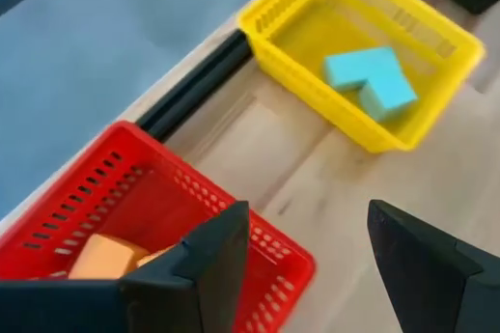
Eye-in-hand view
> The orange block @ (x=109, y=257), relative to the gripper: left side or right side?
Should be left.
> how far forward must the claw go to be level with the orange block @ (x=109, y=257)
The orange block @ (x=109, y=257) is 0.064 meters ahead.
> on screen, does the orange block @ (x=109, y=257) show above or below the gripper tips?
In the shot, the orange block @ (x=109, y=257) is below the gripper tips.
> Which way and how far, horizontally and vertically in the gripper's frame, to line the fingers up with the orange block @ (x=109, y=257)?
It's 0.119 meters left and 0.066 meters down in the gripper's frame.
